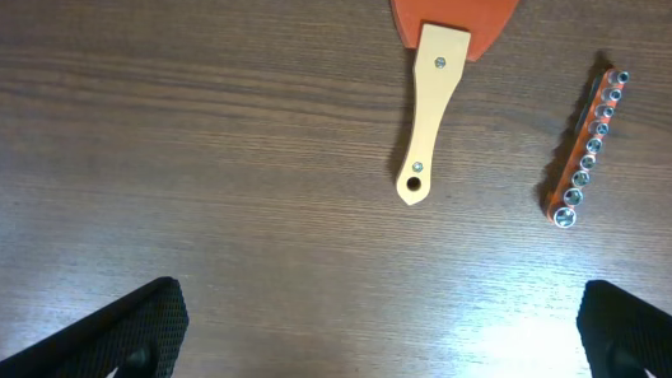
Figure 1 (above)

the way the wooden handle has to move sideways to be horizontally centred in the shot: left.
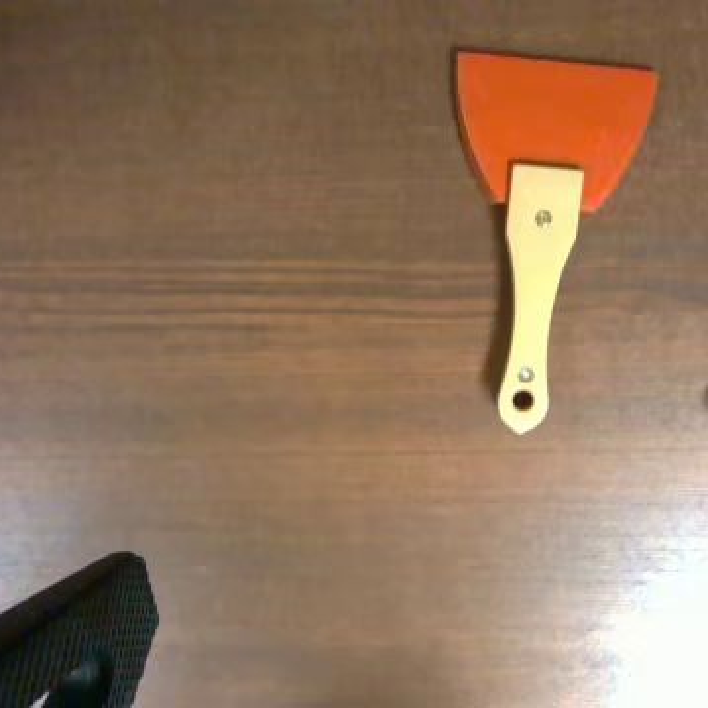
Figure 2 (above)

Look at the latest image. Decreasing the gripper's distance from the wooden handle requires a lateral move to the right.
